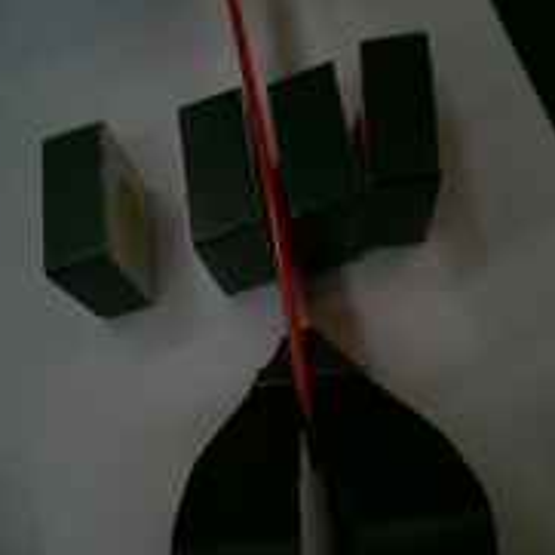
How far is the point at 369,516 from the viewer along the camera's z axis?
74 millimetres

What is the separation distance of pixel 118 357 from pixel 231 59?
0.09 meters

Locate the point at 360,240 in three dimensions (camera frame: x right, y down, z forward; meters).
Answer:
(0.025, -0.008, 0.145)

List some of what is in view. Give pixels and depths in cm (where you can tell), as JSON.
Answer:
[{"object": "white board", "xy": [84, 446], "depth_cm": 16.0}, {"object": "thin red knife", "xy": [256, 108]}]

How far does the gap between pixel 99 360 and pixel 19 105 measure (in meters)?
0.09

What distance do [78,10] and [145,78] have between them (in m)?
0.04

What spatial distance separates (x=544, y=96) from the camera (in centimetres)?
16.0

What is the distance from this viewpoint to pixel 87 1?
0.19 m

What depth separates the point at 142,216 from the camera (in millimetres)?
164

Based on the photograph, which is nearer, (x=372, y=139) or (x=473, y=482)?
(x=473, y=482)

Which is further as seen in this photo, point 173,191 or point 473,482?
point 173,191

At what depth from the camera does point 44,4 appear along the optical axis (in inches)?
7.76

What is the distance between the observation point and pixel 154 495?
0.15 meters

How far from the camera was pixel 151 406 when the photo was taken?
0.520 feet

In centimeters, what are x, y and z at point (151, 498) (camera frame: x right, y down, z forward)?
(-4.1, 5.4, 15.2)

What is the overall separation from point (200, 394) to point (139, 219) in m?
0.05

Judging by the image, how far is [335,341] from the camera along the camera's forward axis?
0.15 m
